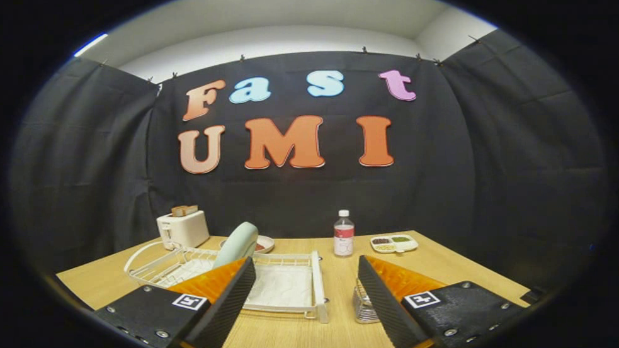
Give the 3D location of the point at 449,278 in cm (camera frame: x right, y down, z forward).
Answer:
(35.6, 28.5, 35.8)

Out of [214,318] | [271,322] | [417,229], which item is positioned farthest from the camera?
[417,229]

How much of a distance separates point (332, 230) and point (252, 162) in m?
0.478

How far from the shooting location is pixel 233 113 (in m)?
0.915

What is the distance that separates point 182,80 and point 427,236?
5.463 feet

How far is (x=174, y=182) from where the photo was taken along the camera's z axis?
2.976ft

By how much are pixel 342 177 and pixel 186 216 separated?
0.632m

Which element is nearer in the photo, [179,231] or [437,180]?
[179,231]

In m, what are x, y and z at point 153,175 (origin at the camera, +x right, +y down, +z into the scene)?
(-0.854, -0.011, 0.899)

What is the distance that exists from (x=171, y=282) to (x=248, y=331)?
0.872 feet

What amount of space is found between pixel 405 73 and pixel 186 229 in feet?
4.195

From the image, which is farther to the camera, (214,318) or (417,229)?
(417,229)

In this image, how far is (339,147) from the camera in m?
0.856

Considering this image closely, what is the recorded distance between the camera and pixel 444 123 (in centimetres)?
82.8

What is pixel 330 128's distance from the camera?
867 millimetres

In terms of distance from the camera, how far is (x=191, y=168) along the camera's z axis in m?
0.904

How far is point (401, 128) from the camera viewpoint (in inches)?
33.44

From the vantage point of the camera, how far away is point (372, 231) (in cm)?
81.8

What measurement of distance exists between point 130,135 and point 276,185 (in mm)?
904

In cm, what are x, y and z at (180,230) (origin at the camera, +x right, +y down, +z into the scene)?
(-43.3, 20.9, 57.1)

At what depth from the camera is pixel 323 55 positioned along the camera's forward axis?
3.023 ft

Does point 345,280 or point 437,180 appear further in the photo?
point 437,180

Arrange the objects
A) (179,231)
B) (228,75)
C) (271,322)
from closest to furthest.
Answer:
(271,322), (179,231), (228,75)
